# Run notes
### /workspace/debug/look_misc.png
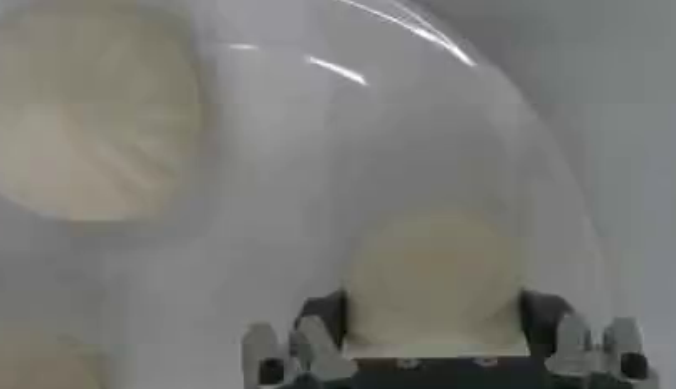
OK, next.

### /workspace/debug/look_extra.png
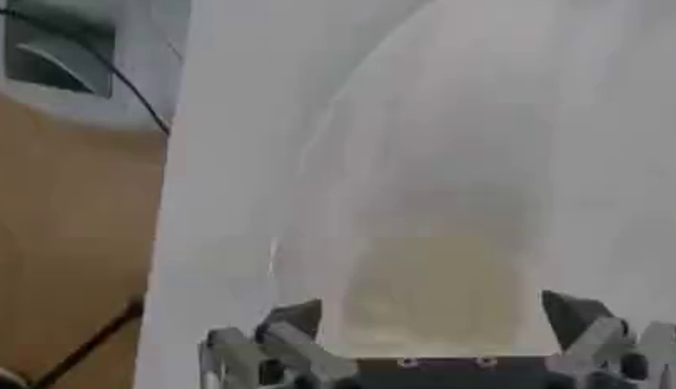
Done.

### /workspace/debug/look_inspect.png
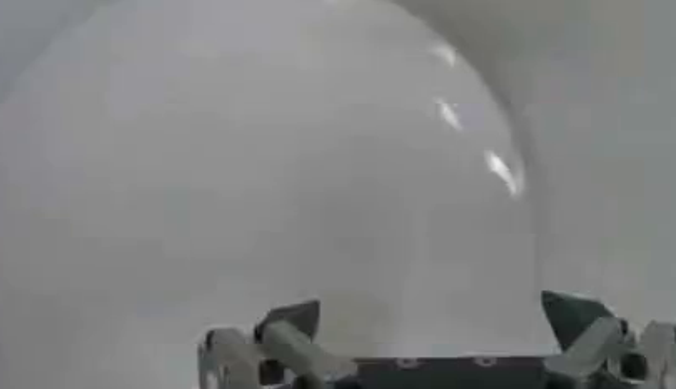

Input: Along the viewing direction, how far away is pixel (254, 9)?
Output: 320 mm
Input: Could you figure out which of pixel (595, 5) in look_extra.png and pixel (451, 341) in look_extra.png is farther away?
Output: Pixel (451, 341) in look_extra.png
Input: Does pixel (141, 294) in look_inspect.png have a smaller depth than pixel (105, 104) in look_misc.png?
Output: No
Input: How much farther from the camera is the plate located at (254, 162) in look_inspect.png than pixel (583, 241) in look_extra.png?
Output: 91 mm
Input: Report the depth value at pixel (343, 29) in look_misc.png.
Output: 220 mm
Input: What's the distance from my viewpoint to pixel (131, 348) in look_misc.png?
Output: 221 mm
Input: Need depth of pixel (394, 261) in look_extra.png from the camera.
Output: 252 mm
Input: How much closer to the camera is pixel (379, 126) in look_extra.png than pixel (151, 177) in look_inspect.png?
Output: 86 mm
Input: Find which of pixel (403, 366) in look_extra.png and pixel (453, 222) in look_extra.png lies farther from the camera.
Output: Pixel (453, 222) in look_extra.png
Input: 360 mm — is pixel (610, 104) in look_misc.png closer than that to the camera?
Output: Yes
